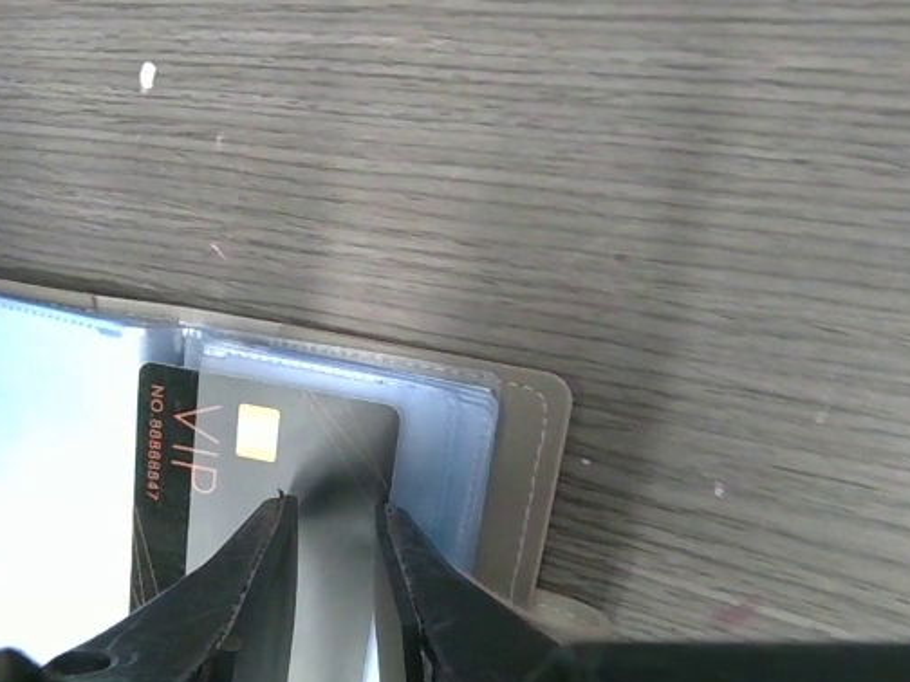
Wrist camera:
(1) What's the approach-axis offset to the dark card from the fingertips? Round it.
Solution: 2 cm
